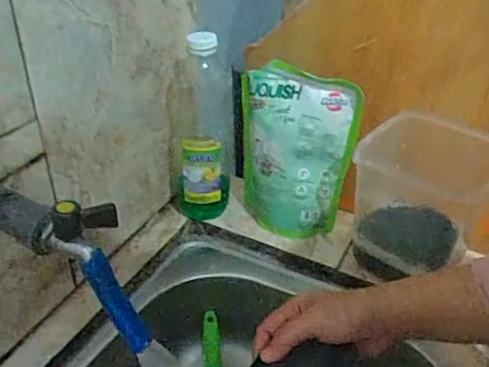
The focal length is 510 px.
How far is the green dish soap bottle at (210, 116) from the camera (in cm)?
61.2
